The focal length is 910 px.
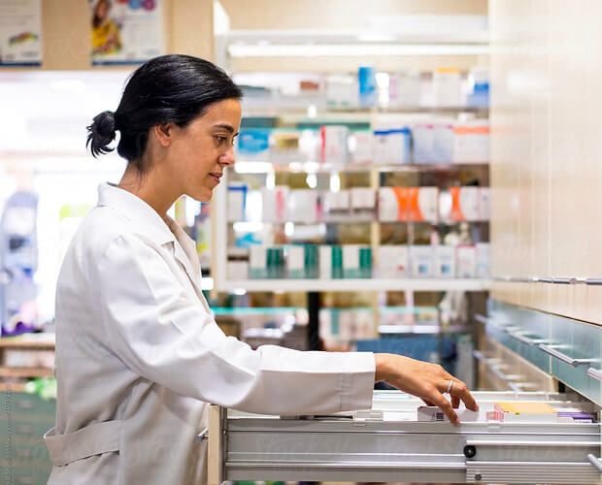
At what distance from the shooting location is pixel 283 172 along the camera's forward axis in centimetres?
456

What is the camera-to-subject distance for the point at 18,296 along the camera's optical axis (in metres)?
7.09

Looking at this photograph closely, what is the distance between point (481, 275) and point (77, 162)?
259 inches

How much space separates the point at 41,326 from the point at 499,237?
367 centimetres

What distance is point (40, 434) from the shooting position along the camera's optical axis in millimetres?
2293

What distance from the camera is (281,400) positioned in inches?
60.4

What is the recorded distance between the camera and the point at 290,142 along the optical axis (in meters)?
4.54

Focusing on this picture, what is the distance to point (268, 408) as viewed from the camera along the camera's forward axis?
1536 millimetres

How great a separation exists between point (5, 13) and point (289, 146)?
1.62m

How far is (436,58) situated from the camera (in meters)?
4.50

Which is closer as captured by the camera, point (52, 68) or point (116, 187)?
point (116, 187)

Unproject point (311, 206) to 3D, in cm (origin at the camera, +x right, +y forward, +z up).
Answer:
(5, 454, 18)

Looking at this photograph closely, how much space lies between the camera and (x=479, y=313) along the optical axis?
450 centimetres

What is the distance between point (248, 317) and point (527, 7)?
230 cm

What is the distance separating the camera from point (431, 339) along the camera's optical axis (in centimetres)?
448

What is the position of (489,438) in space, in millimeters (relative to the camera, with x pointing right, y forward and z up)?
(339, 1628, -353)

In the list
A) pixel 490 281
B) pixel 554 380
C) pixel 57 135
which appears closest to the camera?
pixel 554 380

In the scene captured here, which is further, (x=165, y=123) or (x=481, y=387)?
(x=481, y=387)

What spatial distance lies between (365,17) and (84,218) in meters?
3.25

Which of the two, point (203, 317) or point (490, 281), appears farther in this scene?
point (490, 281)

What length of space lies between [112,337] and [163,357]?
0.12 meters

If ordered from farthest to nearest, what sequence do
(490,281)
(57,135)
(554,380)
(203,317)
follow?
1. (57,135)
2. (490,281)
3. (554,380)
4. (203,317)

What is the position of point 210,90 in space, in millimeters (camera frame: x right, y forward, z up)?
(-172, 1721, 289)
